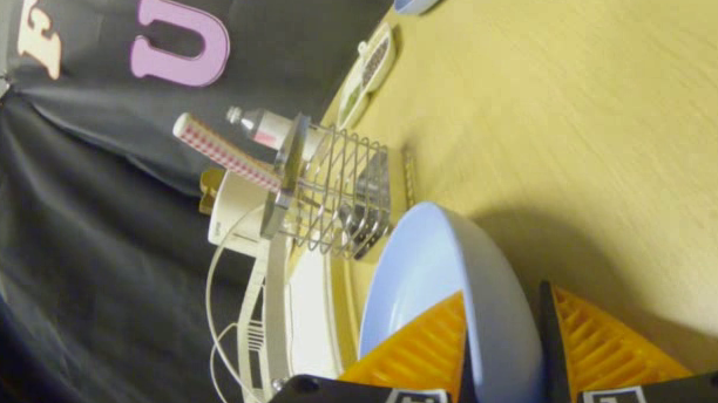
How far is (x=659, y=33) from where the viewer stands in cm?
11.4

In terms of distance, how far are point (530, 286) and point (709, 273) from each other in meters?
0.087

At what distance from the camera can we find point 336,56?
2.976 ft

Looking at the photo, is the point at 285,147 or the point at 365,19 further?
the point at 365,19

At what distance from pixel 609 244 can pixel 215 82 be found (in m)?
1.069

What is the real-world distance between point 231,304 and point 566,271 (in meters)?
1.058

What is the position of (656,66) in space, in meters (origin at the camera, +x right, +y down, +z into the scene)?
(0.122, -0.065, 0.116)

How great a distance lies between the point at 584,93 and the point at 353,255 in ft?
0.685

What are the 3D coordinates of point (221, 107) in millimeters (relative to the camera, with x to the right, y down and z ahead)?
(-425, -279, 1049)

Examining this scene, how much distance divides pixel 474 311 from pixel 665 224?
8.0 cm

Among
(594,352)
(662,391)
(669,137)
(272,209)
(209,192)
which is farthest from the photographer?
(209,192)

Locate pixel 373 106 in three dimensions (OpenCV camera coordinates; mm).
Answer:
(15, -134, 468)

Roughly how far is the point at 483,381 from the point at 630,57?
0.166 metres

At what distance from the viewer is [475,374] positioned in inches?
3.44

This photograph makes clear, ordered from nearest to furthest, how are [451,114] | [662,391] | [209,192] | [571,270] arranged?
[662,391]
[571,270]
[451,114]
[209,192]

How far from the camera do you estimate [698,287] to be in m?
0.088

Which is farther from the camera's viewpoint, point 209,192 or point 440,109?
point 209,192

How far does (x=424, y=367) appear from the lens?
3.80 inches

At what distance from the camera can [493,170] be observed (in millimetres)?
214

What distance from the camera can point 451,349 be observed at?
0.102m

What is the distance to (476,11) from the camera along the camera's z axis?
28.4 cm

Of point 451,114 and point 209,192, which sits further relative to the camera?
point 209,192

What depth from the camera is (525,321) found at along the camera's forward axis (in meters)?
0.103
